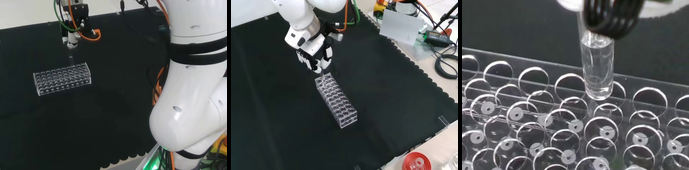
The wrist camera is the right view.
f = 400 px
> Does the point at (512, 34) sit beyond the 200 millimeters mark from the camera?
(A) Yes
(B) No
A
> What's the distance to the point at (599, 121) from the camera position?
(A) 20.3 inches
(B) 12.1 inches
B
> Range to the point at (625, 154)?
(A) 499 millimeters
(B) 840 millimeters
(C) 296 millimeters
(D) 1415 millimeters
C
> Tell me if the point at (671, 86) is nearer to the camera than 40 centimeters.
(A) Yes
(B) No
A
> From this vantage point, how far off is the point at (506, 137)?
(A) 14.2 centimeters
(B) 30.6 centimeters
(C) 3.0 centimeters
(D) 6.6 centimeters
B
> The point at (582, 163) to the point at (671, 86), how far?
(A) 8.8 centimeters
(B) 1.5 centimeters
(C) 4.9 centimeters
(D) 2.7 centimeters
A
